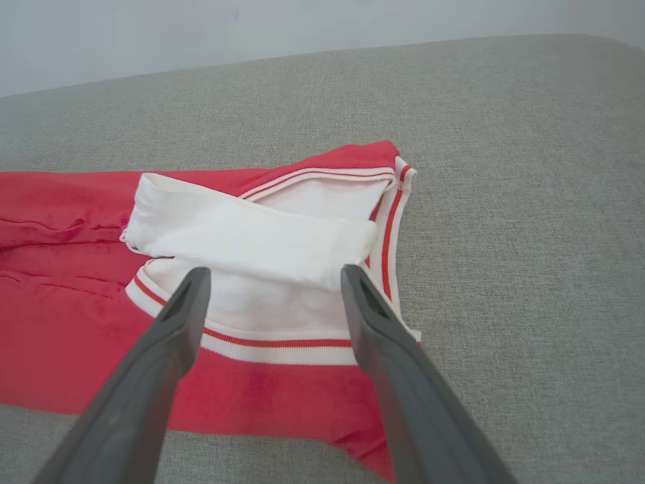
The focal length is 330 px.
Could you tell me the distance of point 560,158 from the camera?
24.2 centimetres

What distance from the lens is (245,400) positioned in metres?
0.149

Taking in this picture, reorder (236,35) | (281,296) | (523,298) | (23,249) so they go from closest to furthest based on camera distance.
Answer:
(281,296) → (523,298) → (23,249) → (236,35)

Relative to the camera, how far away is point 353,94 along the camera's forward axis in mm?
305

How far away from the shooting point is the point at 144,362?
0.067m

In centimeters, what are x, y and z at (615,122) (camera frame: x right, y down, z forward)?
(22.2, -9.0, 26.9)

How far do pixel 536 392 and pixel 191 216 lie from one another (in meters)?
0.194

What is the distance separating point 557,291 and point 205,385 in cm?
19.0

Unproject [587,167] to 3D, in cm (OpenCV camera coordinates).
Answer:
(17.7, -5.0, 23.7)

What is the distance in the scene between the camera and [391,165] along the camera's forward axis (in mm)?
197

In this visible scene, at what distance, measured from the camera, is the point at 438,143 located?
25.4 cm

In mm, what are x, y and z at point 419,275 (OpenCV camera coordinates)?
(54, 19, 191)

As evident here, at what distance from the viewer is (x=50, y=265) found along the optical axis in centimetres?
20.2

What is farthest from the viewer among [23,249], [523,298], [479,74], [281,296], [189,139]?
[479,74]

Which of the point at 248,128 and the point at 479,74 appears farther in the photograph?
the point at 479,74

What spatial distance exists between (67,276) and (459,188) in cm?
26.3

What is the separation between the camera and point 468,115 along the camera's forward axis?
276 mm

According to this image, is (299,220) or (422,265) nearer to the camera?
(299,220)

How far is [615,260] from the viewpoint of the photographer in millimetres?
193

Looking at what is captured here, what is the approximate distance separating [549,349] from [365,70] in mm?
289

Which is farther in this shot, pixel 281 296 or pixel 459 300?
pixel 459 300

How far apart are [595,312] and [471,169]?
0.112m

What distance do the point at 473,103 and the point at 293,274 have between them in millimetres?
230
